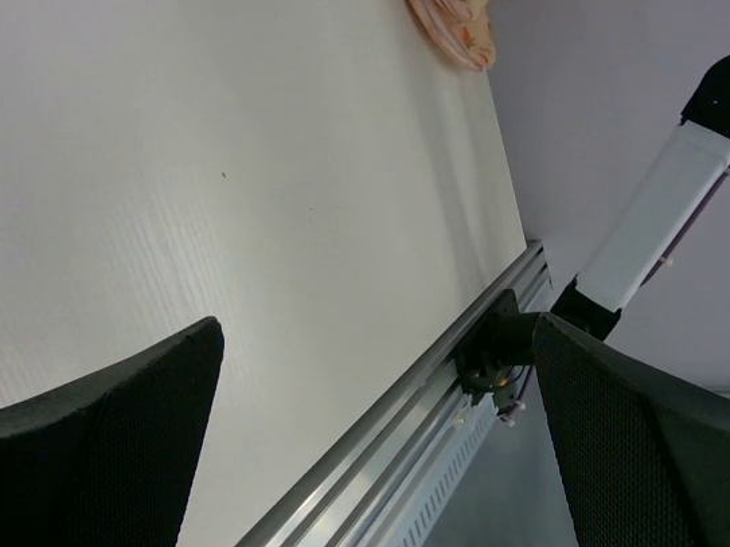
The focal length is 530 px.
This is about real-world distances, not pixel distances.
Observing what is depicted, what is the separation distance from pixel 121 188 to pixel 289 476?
0.682 ft

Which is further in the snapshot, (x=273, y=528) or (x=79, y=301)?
(x=273, y=528)

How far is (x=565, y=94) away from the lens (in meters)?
0.780

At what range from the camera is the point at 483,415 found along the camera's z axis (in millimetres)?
604

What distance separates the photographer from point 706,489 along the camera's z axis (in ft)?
0.226

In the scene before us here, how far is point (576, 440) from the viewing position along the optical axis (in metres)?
0.116

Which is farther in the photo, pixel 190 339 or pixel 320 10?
pixel 320 10

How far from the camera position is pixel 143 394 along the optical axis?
0.102 m

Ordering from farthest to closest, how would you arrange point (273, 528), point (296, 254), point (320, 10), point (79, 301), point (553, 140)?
point (553, 140) → point (320, 10) → point (296, 254) → point (273, 528) → point (79, 301)

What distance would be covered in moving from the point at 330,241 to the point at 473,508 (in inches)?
13.65

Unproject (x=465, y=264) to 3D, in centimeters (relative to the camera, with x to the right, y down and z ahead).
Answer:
(12.0, -1.1, 62.3)

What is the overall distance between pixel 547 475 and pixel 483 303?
12.67 inches

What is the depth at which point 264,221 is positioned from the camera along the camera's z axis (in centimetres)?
35.7

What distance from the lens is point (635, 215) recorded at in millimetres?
498

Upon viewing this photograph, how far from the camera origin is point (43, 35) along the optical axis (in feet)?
0.820

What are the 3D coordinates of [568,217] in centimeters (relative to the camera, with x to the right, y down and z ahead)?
(32.8, -9.1, 83.9)

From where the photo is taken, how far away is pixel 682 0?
26.39 inches

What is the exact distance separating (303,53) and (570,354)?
36.4 cm

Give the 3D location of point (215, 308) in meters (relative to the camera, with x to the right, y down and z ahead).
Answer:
(-0.089, 0.021, 0.316)

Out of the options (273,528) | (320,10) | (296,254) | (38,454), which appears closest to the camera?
(38,454)

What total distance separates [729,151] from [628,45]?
35.0 centimetres

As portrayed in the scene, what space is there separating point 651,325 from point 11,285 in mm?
853

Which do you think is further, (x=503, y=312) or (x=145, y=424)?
(x=503, y=312)
